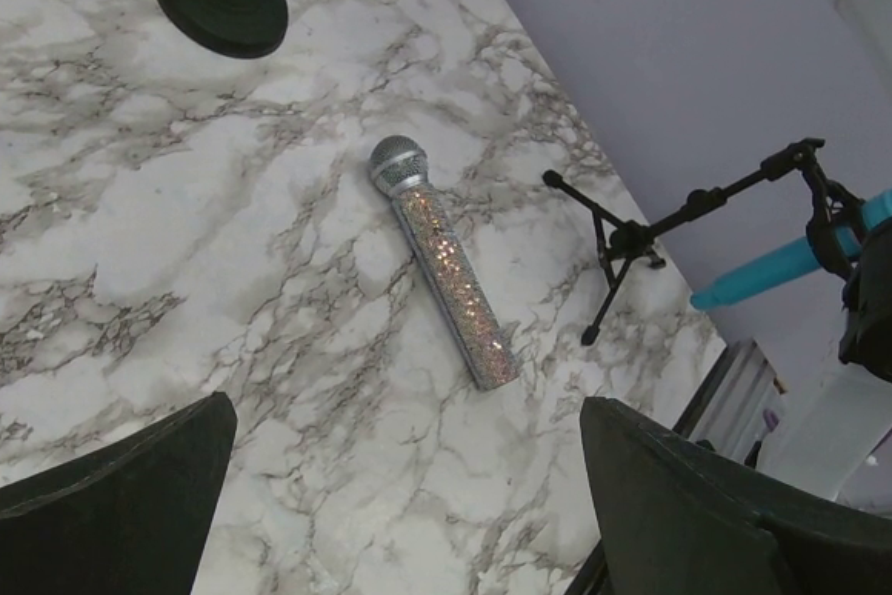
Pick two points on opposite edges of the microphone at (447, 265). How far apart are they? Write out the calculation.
Actual span ≈ 23.0 cm
Opposite edges: (384, 138), (506, 381)
Apparent span = sqrt((506 - 384)^2 + (381 - 138)^2) = 272 px
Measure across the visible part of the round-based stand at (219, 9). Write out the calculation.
Actual span ≈ 10.4 cm
Opposite edges: (163, 9), (286, 9)
Apparent span = 286 - 163 = 123 px
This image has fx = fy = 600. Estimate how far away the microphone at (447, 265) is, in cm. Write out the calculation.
Depth = focal length * actual span / apparent span = 600 * 23.0 / 272 = 50.7 cm
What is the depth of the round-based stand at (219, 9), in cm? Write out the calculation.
Depth = focal length * actual span / apparent span = 600 * 10.4 / 123 = 50.7 cm
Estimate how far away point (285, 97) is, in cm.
51.3
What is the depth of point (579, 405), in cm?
60.0
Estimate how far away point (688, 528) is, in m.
0.09
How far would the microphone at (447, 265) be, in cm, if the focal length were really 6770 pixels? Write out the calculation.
Depth = focal length * actual span / apparent span = 6770 * 23.0 / 272 = 572.5 cm
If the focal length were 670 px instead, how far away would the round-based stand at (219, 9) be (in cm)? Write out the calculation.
Depth = focal length * actual span / apparent span = 670 * 10.4 / 123 = 56.7 cm
